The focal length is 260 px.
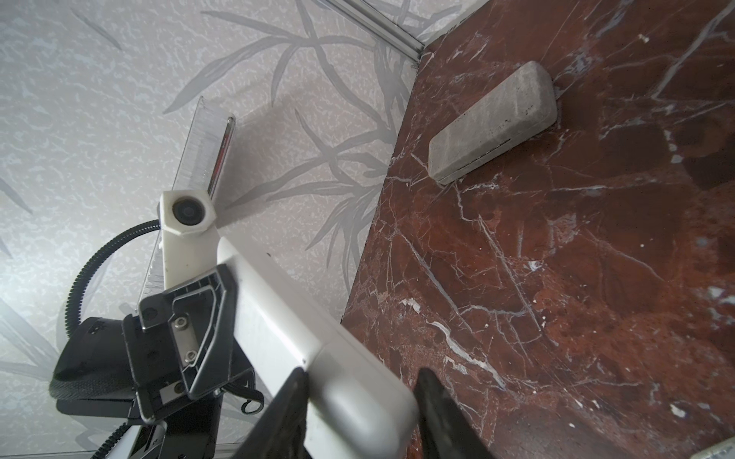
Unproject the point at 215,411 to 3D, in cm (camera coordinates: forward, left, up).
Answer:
(24.9, 13.7, -16.3)

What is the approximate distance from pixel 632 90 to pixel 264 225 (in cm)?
59.6

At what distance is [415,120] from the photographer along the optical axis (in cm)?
53.5

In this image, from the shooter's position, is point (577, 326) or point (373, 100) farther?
point (373, 100)

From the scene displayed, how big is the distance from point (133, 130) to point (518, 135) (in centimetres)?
63.2

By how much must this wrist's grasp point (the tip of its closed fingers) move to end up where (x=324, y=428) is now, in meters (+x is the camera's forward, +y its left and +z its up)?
(0.000, 0.011, -0.017)

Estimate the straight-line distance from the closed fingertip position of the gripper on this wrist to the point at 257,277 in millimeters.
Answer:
61

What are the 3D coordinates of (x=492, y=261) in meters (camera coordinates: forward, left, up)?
(0.300, -0.156, -0.033)

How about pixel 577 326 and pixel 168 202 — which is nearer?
pixel 168 202

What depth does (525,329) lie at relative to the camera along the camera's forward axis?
250mm

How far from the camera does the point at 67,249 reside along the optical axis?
1.568 ft

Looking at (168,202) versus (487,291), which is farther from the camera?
(487,291)

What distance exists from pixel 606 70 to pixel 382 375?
330 millimetres

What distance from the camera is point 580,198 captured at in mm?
236

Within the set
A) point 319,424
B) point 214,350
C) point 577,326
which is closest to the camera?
point 319,424

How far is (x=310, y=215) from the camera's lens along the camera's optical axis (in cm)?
63.1

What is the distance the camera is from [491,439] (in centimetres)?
25.3

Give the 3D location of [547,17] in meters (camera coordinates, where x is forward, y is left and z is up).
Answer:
(0.312, -0.230, 0.243)

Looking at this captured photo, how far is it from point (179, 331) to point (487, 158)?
1.163ft

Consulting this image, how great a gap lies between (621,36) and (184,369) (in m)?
0.432

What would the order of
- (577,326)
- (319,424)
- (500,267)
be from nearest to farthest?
(319,424) → (577,326) → (500,267)

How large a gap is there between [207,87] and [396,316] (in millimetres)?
546

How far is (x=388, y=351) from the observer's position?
431mm

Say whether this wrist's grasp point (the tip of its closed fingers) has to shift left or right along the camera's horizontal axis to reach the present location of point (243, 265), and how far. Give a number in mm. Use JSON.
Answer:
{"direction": "left", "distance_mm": 55}

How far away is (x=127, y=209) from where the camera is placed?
19.65 inches

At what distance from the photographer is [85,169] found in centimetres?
46.6

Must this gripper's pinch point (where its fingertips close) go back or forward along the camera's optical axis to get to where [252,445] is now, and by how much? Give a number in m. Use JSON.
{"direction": "back", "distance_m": 0.031}
